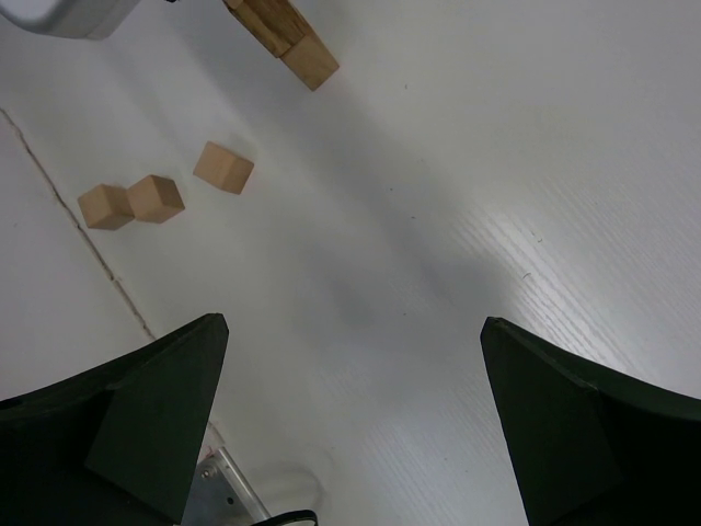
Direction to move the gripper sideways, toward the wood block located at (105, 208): left.
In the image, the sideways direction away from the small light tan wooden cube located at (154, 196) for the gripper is right.
